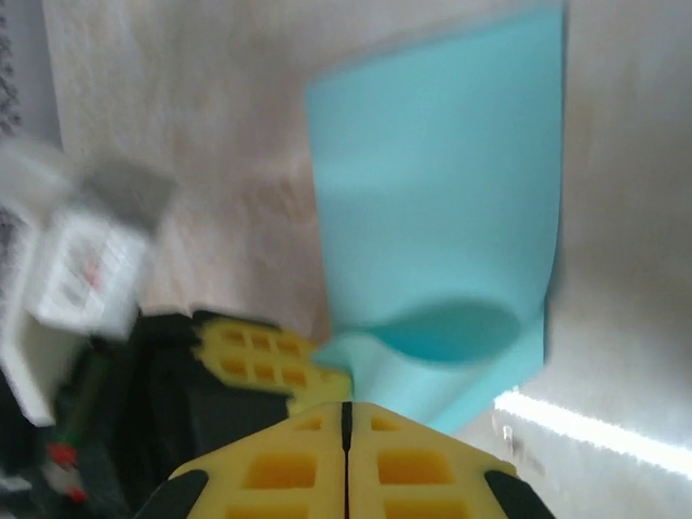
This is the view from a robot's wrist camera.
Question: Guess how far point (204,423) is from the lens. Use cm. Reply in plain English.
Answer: The estimated depth of point (204,423) from the camera is 13.9 centimeters.

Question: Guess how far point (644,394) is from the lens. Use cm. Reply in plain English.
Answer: The estimated depth of point (644,394) from the camera is 10.3 centimeters.

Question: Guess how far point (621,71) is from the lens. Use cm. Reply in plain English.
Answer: The estimated depth of point (621,71) from the camera is 9.8 centimeters.

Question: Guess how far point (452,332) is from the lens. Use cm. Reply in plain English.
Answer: The estimated depth of point (452,332) from the camera is 13.9 centimeters.

